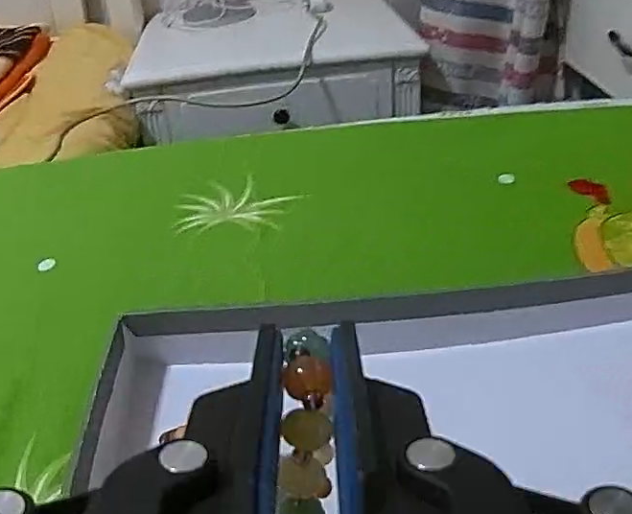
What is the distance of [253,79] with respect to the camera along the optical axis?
93.2cm

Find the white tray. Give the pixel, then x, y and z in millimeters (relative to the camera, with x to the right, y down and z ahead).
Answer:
(550, 411), at (91, 62, 213)

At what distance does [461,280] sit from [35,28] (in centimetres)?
110.3

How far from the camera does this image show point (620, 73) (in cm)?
70.4

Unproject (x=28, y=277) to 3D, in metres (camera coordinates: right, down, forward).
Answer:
(-0.156, 0.014, 0.296)

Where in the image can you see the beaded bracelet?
(306, 464)

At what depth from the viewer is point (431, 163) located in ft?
1.180

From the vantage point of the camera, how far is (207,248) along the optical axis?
12.17 inches

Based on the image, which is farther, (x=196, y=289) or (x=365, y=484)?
(x=196, y=289)

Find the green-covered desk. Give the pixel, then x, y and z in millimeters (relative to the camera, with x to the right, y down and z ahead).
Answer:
(138,258), at (-94, 2, 306)

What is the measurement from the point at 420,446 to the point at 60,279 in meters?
0.258

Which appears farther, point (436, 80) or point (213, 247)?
point (436, 80)

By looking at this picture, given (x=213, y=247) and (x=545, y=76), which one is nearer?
(x=213, y=247)

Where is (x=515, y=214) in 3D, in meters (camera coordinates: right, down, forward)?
(0.111, -0.022, 0.318)

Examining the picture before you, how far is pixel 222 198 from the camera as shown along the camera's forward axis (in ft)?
1.128

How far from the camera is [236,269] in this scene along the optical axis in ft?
0.971

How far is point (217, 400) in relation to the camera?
0.102 metres

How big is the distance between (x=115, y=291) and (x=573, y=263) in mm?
232

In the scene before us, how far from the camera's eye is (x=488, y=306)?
9.19 inches

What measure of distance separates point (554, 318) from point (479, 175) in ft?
0.434
